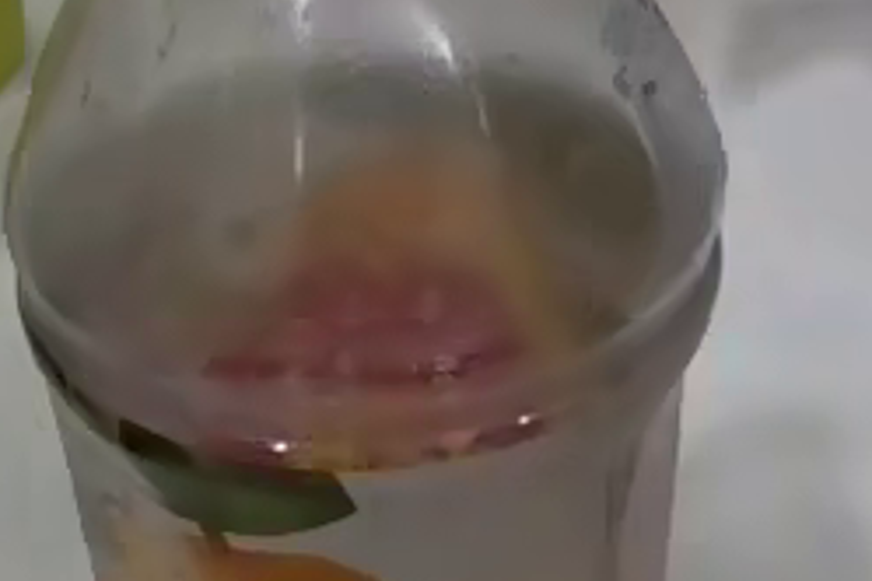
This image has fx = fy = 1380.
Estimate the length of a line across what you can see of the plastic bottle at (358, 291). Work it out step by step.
Actual size ≈ 6.1 cm
Edge pixels: (17, 253), (702, 330)
Apparent size = √((702 - 17)² + (330 - 253)²) = 689 px
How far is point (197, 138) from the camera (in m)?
0.108
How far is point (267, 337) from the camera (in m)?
0.109
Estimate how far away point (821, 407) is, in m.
0.318
